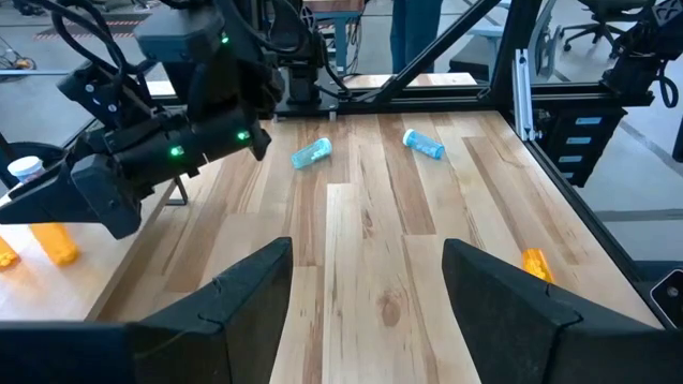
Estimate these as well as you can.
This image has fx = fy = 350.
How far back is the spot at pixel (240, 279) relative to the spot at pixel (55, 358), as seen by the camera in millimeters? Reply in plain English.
The difference in camera distance, the spot at pixel (240, 279) minus the spot at pixel (55, 358), is 41 mm.
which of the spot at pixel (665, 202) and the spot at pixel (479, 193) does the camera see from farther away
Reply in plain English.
Depth comparison of the spot at pixel (665, 202) and the spot at pixel (479, 193): the farther is the spot at pixel (665, 202).
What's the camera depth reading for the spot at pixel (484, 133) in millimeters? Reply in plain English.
The spot at pixel (484, 133) lies at roughly 582 mm from the camera.
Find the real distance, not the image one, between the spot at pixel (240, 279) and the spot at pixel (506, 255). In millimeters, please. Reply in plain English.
The actual distance between the spot at pixel (240, 279) and the spot at pixel (506, 255) is close to 373 mm.
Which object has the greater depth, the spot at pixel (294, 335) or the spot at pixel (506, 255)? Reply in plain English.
Between the spot at pixel (294, 335) and the spot at pixel (506, 255), the one lying at greater depth is the spot at pixel (506, 255).
